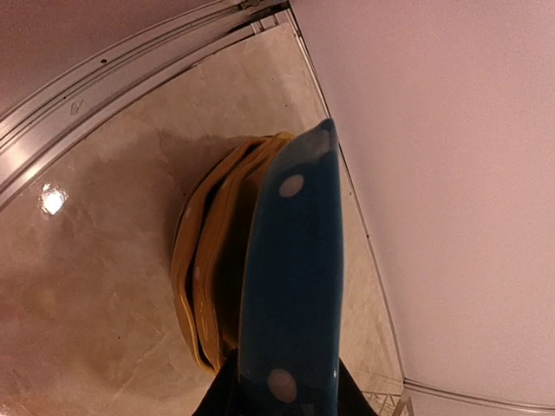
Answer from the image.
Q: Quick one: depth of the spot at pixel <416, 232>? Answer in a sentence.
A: Relative to the camera, the spot at pixel <416, 232> sits at a depth of 452mm.
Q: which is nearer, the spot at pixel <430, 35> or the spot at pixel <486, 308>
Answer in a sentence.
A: From the camera's viewpoint, the closer of the spot at pixel <430, 35> and the spot at pixel <486, 308> is the spot at pixel <430, 35>.
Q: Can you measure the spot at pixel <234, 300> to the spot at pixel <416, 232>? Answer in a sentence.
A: The distance of the spot at pixel <234, 300> from the spot at pixel <416, 232> is about 389mm.
